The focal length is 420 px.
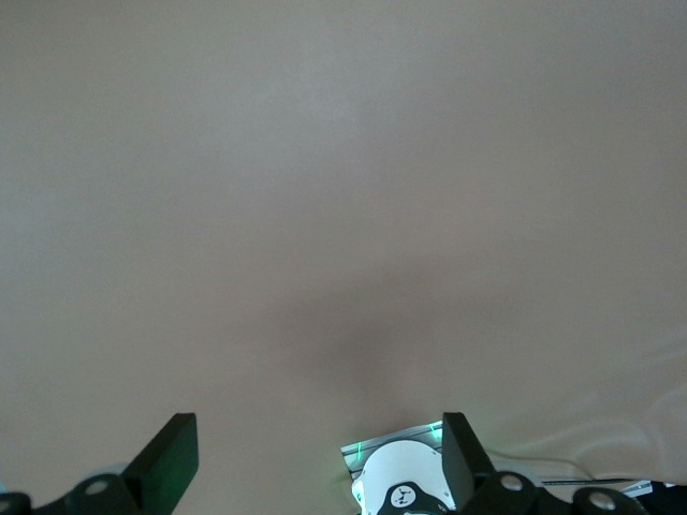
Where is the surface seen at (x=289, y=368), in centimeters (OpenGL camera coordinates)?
(-9.3, -17.3, -67.6)

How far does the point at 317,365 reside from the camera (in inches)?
26.59

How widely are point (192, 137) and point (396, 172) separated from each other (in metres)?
0.298

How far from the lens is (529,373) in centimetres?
68.5

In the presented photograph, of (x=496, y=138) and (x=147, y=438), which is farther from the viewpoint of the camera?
(x=147, y=438)

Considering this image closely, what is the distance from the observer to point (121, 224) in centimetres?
62.0

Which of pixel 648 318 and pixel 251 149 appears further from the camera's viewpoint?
pixel 648 318

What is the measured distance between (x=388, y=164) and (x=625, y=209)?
1.208ft

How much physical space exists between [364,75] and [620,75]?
36.3 centimetres

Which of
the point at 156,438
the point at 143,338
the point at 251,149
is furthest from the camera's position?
the point at 143,338

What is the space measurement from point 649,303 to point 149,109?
818 millimetres

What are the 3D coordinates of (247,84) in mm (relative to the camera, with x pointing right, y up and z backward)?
(-139, 249, -579)

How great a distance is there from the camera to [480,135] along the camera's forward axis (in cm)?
59.9

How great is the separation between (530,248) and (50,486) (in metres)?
0.901

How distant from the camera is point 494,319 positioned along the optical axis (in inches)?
26.06

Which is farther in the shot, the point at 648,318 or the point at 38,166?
the point at 648,318

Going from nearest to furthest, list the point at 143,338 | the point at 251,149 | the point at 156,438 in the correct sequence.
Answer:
1. the point at 156,438
2. the point at 251,149
3. the point at 143,338

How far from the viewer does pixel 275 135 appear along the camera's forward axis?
1.953 feet

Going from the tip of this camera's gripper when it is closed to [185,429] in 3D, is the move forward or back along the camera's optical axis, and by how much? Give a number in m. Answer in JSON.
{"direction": "back", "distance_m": 0.025}

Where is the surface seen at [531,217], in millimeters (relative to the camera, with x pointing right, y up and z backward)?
(280, 68, -626)

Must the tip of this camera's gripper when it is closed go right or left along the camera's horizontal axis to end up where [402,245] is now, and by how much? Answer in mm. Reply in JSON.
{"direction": "right", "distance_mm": 94}

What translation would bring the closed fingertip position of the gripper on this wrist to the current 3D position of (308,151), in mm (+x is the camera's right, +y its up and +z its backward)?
(-45, 222, -437)

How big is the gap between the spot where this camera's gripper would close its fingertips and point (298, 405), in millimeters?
559

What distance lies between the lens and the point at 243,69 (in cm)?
57.5

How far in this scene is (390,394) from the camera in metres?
0.689

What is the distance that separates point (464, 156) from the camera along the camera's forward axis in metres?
0.605

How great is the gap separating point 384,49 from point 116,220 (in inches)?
18.18
